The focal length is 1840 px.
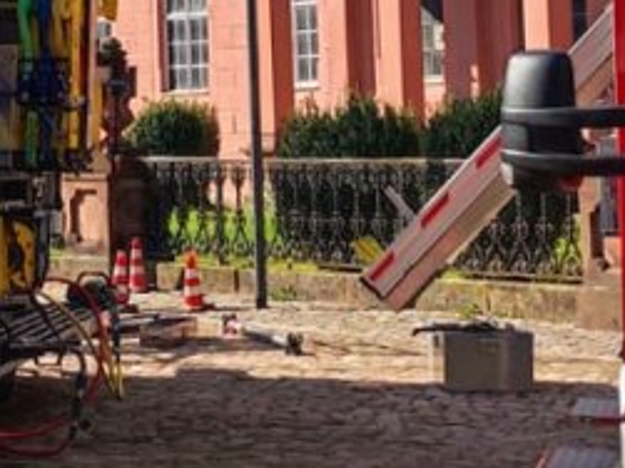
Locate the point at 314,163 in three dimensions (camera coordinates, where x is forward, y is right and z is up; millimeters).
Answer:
(17412, 7, 673)

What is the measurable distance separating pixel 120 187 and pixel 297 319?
4.01 metres

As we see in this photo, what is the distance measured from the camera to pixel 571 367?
486 inches

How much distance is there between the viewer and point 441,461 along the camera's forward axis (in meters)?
8.63

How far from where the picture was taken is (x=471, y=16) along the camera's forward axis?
24.6m

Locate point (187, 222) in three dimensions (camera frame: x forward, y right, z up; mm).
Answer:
(19149, -1310, 119)

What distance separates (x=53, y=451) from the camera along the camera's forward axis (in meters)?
8.88

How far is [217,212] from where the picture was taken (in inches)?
733

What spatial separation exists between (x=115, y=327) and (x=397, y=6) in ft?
45.5

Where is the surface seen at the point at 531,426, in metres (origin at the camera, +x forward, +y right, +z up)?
(9.70, 1.12, -0.99)

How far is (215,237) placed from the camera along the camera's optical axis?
18.7 metres

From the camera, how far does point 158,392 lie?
11165 mm

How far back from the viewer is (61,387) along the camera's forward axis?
11.5 m

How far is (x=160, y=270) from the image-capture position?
18.8 metres
